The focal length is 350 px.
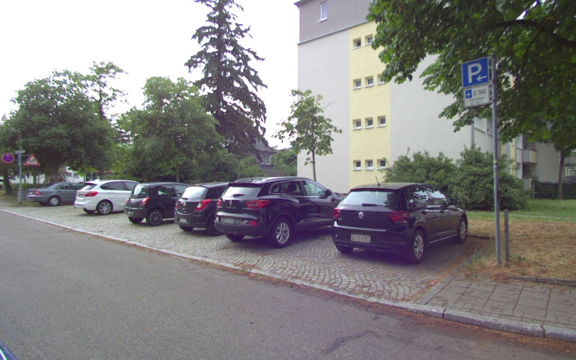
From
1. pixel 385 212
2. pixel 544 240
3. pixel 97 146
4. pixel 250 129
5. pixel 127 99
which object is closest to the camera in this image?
pixel 385 212

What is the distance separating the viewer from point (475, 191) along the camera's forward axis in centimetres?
1655

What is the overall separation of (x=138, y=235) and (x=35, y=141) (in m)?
16.1

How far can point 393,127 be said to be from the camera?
74.7ft

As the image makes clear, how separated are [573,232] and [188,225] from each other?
9507 mm

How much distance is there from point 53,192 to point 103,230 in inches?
480

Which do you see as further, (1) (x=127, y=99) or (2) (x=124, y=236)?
(1) (x=127, y=99)

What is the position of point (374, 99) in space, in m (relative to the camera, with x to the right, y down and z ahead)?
(5.75, -5.22, 23.64)

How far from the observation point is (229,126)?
46.0 m

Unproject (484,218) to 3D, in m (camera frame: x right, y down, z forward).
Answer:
(6.42, 1.21, 11.70)

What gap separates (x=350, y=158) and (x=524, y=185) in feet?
33.9

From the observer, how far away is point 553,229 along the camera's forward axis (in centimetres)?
888

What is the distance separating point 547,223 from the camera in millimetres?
10487

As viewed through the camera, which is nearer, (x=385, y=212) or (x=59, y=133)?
(x=385, y=212)

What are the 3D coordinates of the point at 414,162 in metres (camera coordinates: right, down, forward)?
(6.82, -0.92, 19.22)

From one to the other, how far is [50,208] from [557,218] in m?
23.7

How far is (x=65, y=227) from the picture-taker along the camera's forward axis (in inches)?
485

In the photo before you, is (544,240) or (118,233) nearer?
(544,240)

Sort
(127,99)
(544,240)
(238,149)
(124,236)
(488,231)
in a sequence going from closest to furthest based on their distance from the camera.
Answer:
(544,240), (488,231), (124,236), (127,99), (238,149)

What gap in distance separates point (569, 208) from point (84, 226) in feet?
68.8

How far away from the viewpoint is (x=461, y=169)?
1845 cm

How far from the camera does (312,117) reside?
15064 mm

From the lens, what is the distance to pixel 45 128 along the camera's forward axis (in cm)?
2197
